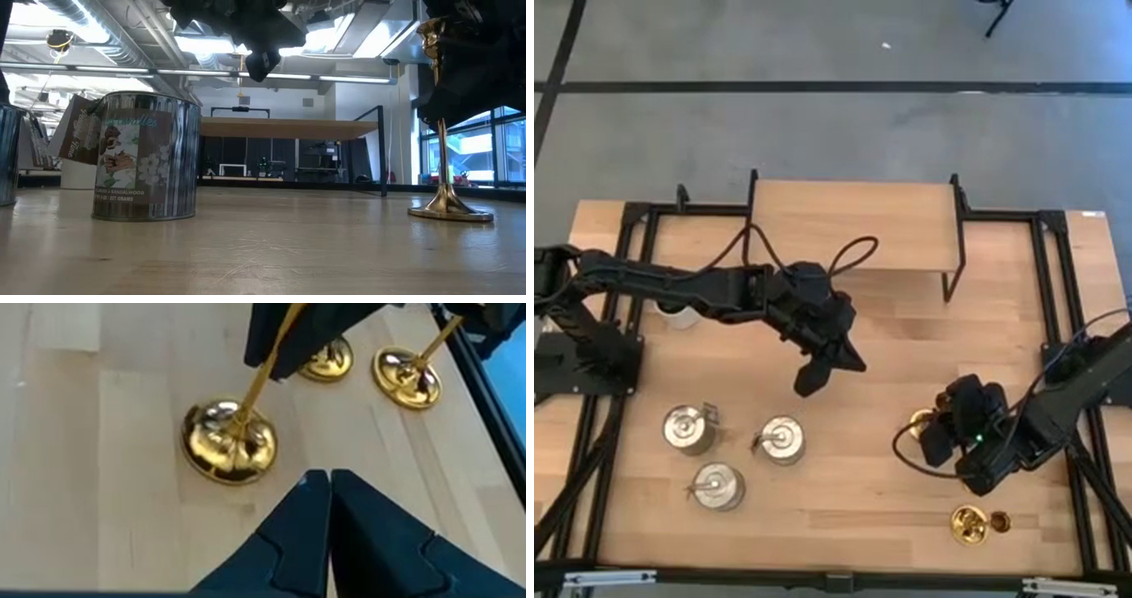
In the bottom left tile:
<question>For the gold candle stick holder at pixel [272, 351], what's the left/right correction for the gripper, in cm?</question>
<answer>left: 1.4</answer>
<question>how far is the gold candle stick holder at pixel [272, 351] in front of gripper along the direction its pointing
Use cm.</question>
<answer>16.9</answer>
